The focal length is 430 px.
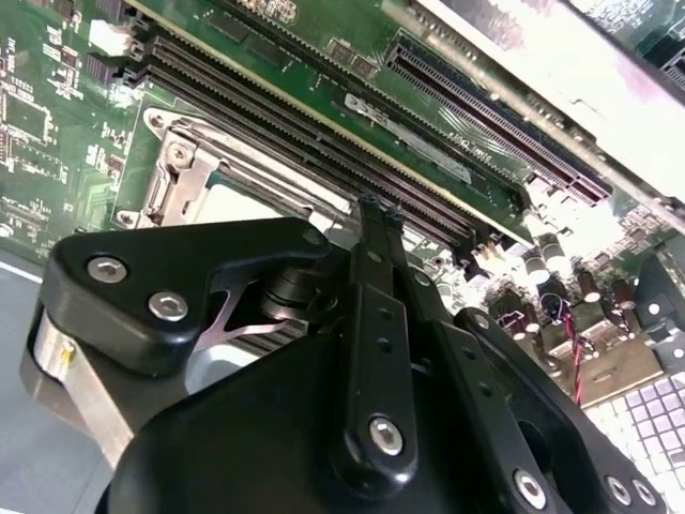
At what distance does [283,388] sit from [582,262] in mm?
154

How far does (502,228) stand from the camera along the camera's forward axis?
130 mm

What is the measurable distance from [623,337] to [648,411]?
3.1 cm

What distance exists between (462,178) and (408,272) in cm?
3.7

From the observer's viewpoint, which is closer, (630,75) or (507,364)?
(630,75)

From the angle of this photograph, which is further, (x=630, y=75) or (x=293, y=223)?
(x=293, y=223)

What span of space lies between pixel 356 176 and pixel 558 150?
0.225 ft

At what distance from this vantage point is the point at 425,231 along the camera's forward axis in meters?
0.169

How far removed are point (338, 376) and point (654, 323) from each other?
159mm

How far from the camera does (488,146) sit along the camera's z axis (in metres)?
0.147

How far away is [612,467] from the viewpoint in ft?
0.265

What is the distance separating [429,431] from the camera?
7.6 cm

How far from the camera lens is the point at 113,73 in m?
0.129

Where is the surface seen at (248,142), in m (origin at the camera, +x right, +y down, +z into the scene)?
(-0.033, -0.040, 0.153)

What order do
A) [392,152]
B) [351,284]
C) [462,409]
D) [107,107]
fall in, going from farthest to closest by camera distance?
[107,107] → [392,152] → [351,284] → [462,409]

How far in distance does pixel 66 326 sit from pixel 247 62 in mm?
75

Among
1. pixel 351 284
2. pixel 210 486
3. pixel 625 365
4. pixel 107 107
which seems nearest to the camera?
pixel 210 486

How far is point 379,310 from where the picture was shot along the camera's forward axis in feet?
0.302

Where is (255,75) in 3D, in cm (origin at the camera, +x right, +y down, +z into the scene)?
(-2.2, -4.5, 10.7)

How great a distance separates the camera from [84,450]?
0.602 ft

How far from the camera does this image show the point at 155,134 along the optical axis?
0.157m

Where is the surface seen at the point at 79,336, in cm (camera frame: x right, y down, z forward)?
(-4.4, 1.4, 7.0)

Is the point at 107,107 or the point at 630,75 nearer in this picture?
the point at 630,75
